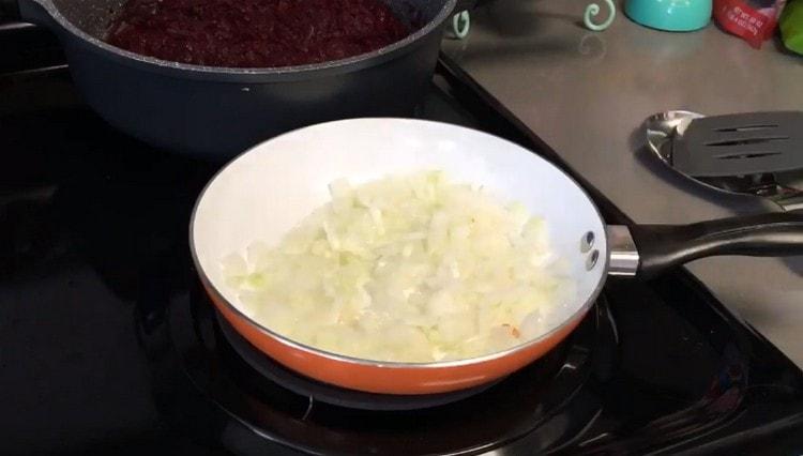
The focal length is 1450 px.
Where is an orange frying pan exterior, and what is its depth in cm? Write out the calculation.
Location: (393, 370)
Endpoints: (226, 319), (560, 342)
Size in the image = sqrt((560 - 226)**2 + (342 - 319)**2) = 335 px
Physical size ~ 19.0 cm
Distance from the camera = focal length * physical size / size in the image = 1450 * 19.0 / 335 = 82.2 cm
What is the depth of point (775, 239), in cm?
89.4
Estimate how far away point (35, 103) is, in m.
1.16
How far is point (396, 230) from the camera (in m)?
0.98
